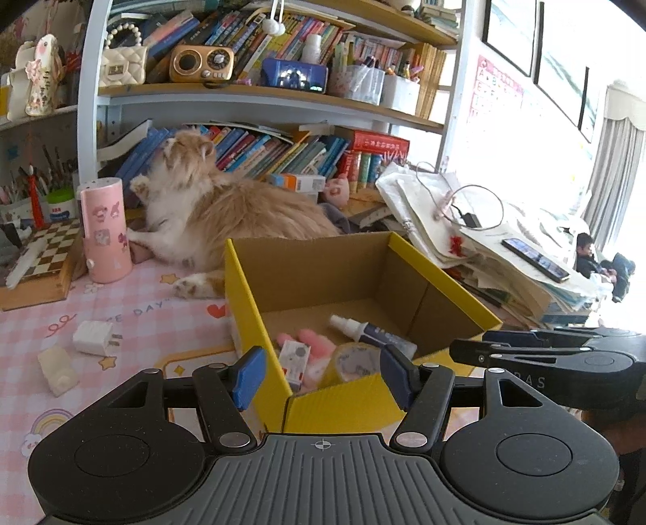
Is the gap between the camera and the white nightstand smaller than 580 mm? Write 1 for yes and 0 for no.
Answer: The camera can't see the white nightstand from here.
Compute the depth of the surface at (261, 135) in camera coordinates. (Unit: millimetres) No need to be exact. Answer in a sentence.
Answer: It's 657 mm away.
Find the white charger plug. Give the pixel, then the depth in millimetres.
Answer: (95, 337), 279 mm
